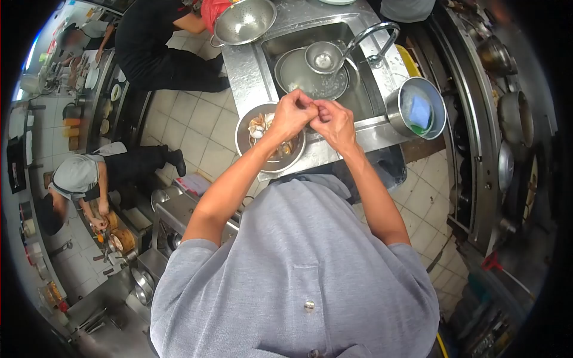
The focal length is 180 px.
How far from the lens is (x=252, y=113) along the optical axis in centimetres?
55.4

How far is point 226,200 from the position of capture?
0.354 meters

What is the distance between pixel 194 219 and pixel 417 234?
1.868m

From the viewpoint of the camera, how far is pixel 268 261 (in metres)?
0.232

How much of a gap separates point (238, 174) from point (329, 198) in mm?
201

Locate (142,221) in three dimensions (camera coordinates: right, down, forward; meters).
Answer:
(-1.204, 0.373, 1.205)

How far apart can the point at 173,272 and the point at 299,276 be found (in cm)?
18.7

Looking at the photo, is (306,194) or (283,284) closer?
(283,284)

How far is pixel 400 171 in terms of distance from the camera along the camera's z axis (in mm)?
900

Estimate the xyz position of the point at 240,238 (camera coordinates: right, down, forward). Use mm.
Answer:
(-68, 97, 278)

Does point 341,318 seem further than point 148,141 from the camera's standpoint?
No

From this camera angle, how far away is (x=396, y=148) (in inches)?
33.72

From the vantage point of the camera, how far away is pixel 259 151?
38.0cm

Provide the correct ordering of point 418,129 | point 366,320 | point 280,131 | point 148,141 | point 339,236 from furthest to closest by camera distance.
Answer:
1. point 148,141
2. point 418,129
3. point 280,131
4. point 339,236
5. point 366,320

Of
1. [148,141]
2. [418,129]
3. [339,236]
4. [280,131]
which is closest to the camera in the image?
[339,236]

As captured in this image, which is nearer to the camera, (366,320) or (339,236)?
(366,320)

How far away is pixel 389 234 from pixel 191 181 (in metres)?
1.485

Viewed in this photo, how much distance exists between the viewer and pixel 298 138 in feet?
1.823

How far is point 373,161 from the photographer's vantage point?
3.247 feet

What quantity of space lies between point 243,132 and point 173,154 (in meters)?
1.442

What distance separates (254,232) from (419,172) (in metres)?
1.562

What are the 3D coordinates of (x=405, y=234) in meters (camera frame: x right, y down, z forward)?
(0.278, 0.128, 0.334)

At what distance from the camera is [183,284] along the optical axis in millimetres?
193
